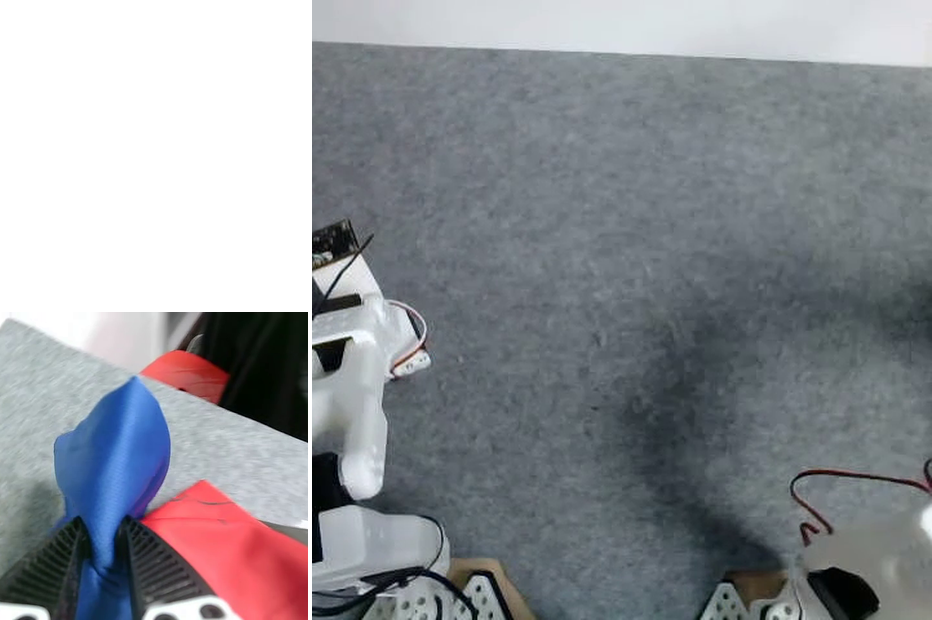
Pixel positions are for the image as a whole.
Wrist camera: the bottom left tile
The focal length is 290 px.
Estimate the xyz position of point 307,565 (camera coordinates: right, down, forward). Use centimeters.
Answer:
(13.4, 8.7, 26.1)

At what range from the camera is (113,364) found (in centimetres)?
44.0

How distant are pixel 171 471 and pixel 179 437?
0.051m

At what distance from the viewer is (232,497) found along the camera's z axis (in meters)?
0.342

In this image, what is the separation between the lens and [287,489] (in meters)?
0.344

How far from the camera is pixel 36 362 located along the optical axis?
1.468ft

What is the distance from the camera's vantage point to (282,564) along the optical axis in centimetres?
26.7

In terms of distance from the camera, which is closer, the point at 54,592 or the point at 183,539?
the point at 54,592

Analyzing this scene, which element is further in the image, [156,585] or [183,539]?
[183,539]

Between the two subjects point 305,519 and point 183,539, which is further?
point 305,519

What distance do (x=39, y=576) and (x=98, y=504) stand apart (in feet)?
0.141

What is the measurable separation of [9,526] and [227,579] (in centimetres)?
24.7

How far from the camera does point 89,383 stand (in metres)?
0.424

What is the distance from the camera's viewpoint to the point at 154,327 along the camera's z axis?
1.023 m

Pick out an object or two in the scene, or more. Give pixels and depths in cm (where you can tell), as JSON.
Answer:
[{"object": "blue shirt", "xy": [116, 467]}, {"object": "red shirt", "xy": [237, 544], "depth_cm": 27.7}]

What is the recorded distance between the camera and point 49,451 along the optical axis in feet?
1.231

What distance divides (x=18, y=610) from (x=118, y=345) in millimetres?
885

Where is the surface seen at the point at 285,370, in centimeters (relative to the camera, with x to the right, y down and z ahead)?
(23.5, -17.1, 53.1)
